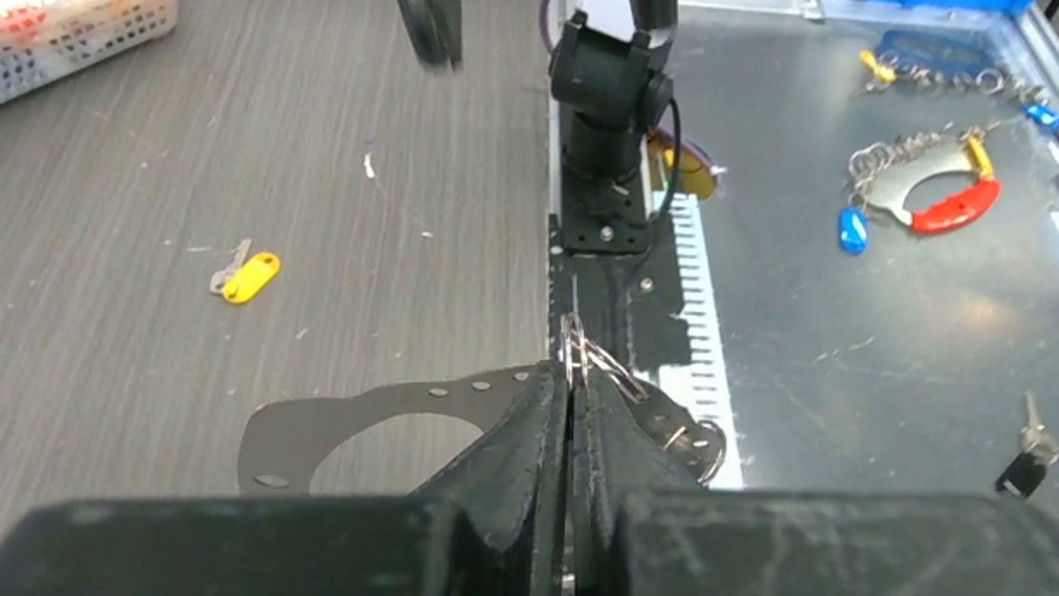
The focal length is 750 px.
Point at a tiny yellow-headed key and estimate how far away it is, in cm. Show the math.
Pixel: (252, 276)
Edges: (227, 301), (273, 255)
Apparent span = sqrt((273 - 227)^2 + (301 - 255)^2) = 65 px
Actual span ≈ 4.8 cm
Distance = focal length * actual span / apparent span = 750 * 4.8 / 65 = 55.4 cm
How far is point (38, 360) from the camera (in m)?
0.494
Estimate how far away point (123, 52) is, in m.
0.673
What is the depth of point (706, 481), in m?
0.489
